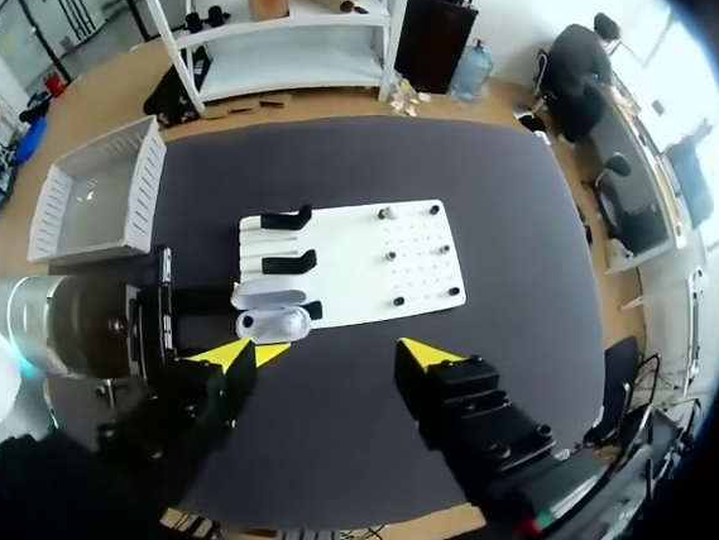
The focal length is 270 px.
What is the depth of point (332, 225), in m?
0.360
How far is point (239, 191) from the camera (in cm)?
38.1
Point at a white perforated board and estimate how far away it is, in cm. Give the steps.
Pixel: (356, 282)
Endpoints: (344, 208), (356, 322)
Size in the image = sqrt((356 - 344)^2 + (322 - 208)^2) = 115 px
Actual size ≈ 15.4 cm
Depth = focal length * actual size / size in the image = 270 * 15.4 / 115 = 36.2 cm
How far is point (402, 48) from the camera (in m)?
1.301
